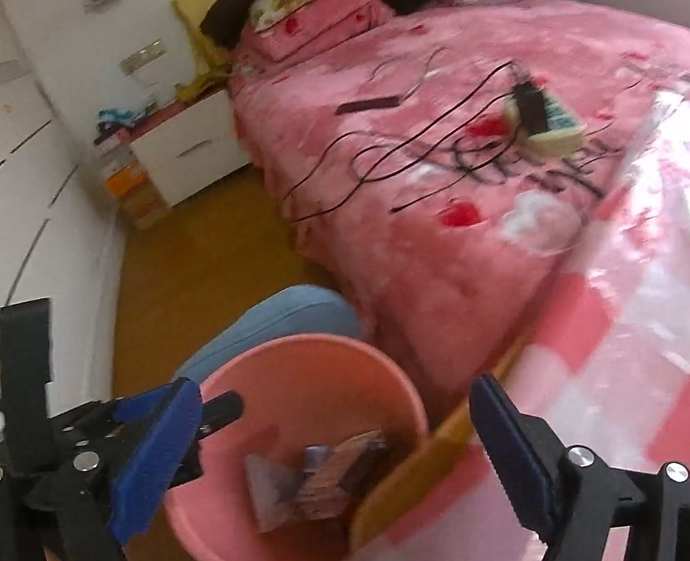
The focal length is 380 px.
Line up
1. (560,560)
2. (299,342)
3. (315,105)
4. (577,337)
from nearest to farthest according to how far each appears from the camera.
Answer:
(560,560)
(577,337)
(299,342)
(315,105)

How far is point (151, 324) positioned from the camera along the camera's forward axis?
1240 millimetres

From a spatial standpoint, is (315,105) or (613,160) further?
(315,105)

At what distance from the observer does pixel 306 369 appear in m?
0.349

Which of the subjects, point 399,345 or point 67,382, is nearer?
point 399,345

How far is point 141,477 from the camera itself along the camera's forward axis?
0.069m

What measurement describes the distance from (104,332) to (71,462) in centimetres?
145.8

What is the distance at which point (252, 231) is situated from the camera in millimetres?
1420

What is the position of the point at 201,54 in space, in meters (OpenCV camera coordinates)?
(-0.730, -1.157, 1.590)

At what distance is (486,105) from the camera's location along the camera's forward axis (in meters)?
0.609

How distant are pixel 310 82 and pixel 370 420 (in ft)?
3.288

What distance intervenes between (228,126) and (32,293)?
1105 millimetres

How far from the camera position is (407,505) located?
0.494ft

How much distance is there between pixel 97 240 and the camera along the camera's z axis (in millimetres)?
1511

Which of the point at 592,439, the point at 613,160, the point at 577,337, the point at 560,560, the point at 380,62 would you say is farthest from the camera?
the point at 380,62

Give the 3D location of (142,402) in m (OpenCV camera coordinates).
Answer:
(-0.147, 0.089, 0.237)

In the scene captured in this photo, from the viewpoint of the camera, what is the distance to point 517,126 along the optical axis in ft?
1.602

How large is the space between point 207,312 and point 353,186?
83.1 centimetres

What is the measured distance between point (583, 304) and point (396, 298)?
0.868 feet

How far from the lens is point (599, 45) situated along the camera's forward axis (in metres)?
0.711

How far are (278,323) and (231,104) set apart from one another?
1436 millimetres

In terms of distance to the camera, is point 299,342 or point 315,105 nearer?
point 299,342

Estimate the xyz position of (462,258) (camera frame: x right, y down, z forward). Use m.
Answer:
(0.116, -0.021, 0.361)
